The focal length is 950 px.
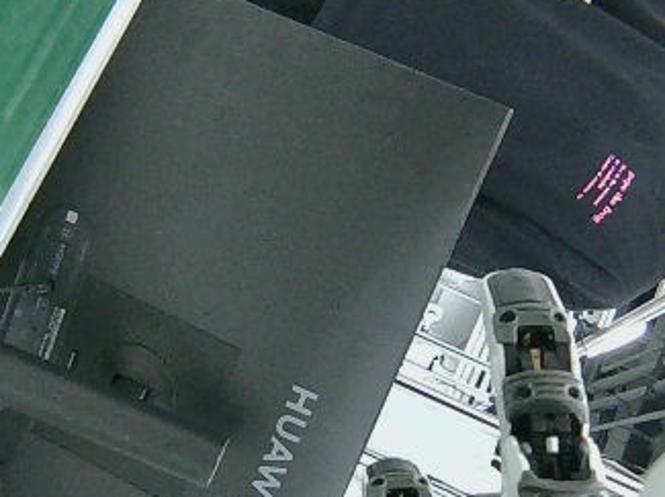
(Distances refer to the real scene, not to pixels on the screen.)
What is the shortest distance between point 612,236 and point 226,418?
3.352 ft

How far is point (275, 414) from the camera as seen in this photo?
0.62m

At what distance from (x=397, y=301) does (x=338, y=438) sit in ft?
0.32

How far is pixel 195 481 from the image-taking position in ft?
1.85

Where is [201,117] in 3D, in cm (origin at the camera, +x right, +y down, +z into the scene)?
(-8.6, -8.6, 63.6)

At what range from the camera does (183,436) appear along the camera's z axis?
564mm

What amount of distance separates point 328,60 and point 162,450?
26.6 cm

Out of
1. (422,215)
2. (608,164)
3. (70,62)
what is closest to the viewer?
(70,62)

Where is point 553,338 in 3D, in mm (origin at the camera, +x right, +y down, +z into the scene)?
(47, 19, 202)

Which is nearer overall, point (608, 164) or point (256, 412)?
point (256, 412)

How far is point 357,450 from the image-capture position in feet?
2.01

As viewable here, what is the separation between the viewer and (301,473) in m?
0.62

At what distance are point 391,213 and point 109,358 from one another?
21.9 cm

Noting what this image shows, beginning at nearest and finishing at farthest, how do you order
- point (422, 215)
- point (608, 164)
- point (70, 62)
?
point (70, 62) < point (422, 215) < point (608, 164)

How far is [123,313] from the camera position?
64.9 cm

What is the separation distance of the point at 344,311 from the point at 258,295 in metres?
0.06

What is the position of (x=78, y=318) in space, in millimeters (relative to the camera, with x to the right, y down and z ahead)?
(-175, 48, 657)

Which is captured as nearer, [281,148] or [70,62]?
[70,62]

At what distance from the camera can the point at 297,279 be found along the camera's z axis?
619mm

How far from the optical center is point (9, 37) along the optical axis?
23.0 cm

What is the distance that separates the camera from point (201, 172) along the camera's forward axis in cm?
63.6

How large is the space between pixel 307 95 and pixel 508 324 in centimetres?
43.2

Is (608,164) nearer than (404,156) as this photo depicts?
No
